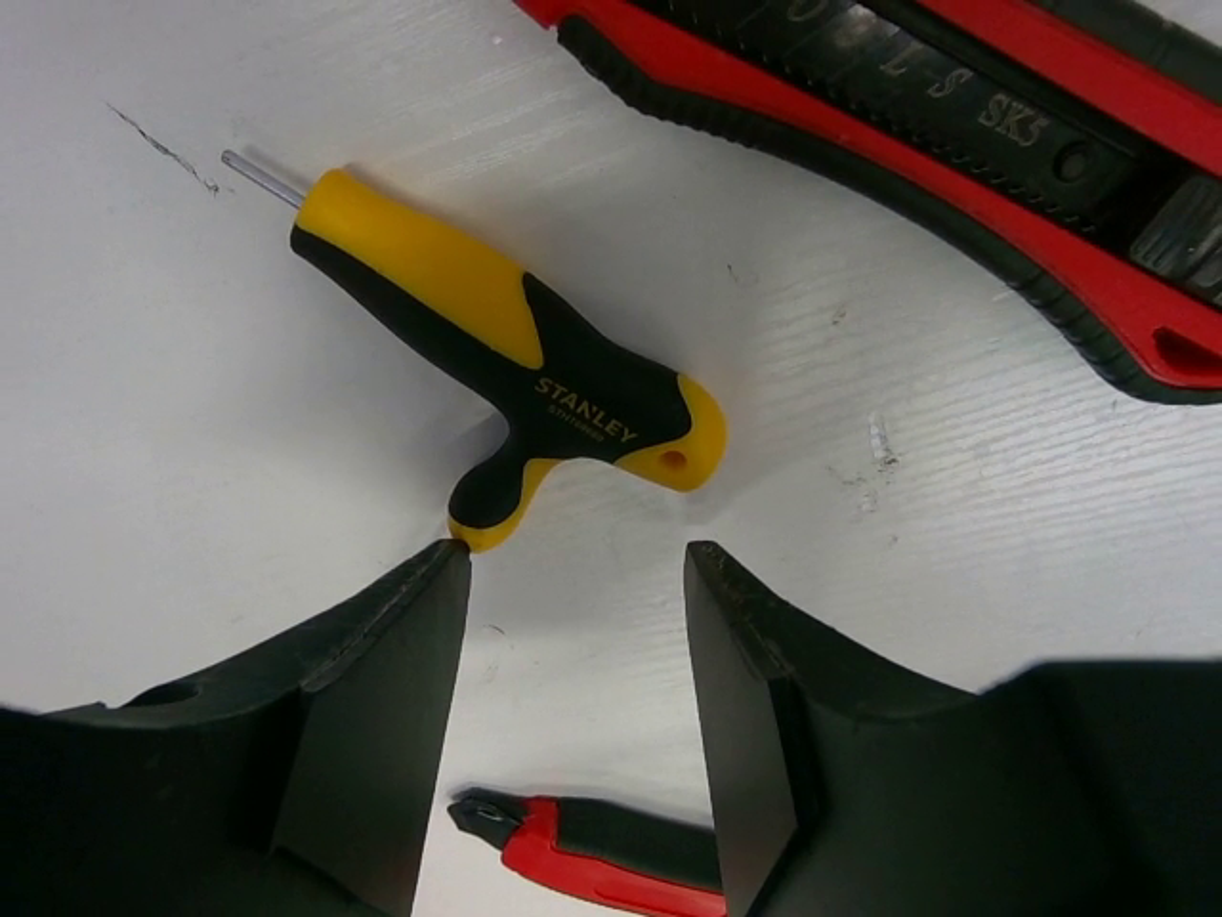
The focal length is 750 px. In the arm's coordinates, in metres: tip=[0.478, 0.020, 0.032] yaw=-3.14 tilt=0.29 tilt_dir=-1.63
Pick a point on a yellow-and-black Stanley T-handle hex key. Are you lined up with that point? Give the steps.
Yellow-and-black Stanley T-handle hex key: at (554, 390)
Spot straight below the gripper: (576, 530)
Error right in the picture ≈ -0.003 m
Error up in the picture ≈ 0.041 m
Picture right, in the arm's axes = (cos(yaw), sin(yaw)) = (cos(-3.14), sin(-3.14)) = (-1.000, -0.002)
Picture up, in the arm's axes = (-sin(yaw), cos(yaw)) = (0.002, -1.000)
Move = error right × picture right + error up × picture up = -0.003 × (-1.000, -0.002) + 0.041 × (0.002, -1.000) = (0.003, -0.041) m
Target = tip + move = (0.478, 0.020) + (0.003, -0.041) = (0.481, -0.021) m
Distance to move = √(0.003² + (-0.041)²) = 0.041 m
Lined up (within 0.02 m)? 0.041 ≥ 0.02, so no
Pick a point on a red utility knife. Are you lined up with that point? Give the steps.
Red utility knife: at (917, 132)
Spot straight below the gripper: (576, 530)
Error right in the picture ≈ 0.045 m
Error up in the picture ≈ 0.081 m
Picture right, in the arm's axes = (cos(yaw), sin(yaw)) = (cos(-3.14), sin(-3.14)) = (-1.000, -0.002)
Picture up, in the arm's axes = (-sin(yaw), cos(yaw)) = (0.002, -1.000)
Move = error right × picture right + error up × picture up = 0.045 × (-1.000, -0.002) + 0.081 × (0.002, -1.000) = (-0.045, -0.081) m
Target = tip + move = (0.478, 0.020) + (-0.045, -0.081) = (0.433, -0.061) m
Distance to move = √((-0.045)² + (-0.081)²) = 0.093 m
Lined up (within 0.02 m)? 0.093 ≥ 0.02, so no
